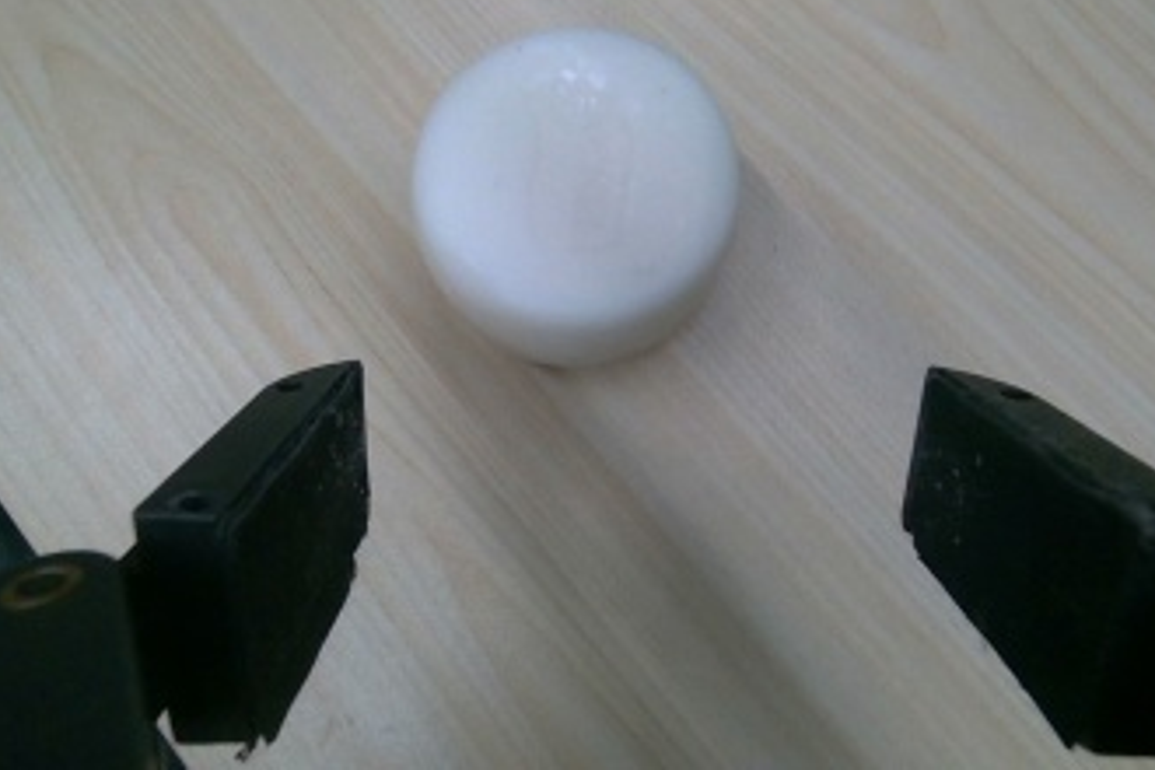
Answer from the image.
Please check if the white ball located at [575, 166]'s width goes beyond 3 centimetres. Answer yes or no.
Yes.
For this image, determine the depth of the white ball located at [575, 166]. [centimeters] Just the number.
14.3
